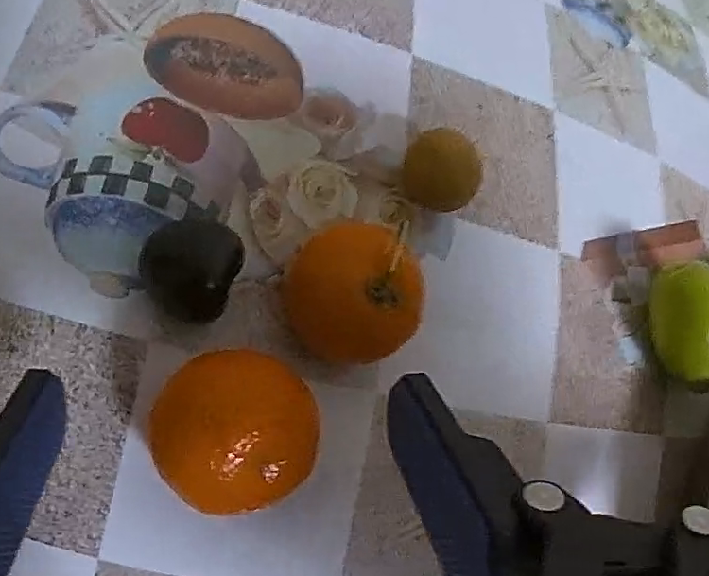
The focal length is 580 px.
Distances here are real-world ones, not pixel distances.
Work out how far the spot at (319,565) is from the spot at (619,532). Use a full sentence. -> The distance from the spot at (319,565) to the spot at (619,532) is 9.8 cm.
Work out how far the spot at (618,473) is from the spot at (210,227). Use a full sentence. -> The distance from the spot at (618,473) to the spot at (210,227) is 17.4 cm.
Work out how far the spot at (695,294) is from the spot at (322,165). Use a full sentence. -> The distance from the spot at (695,294) to the spot at (322,165) is 14.7 cm.
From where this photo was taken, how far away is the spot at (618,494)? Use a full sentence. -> Measured from the camera, the spot at (618,494) is 19.8 cm away.
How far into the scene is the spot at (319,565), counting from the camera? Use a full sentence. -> The z-distance from the camera to the spot at (319,565) is 15.3 cm.
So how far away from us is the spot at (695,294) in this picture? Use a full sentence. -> The camera is separated from the spot at (695,294) by 19.3 cm.
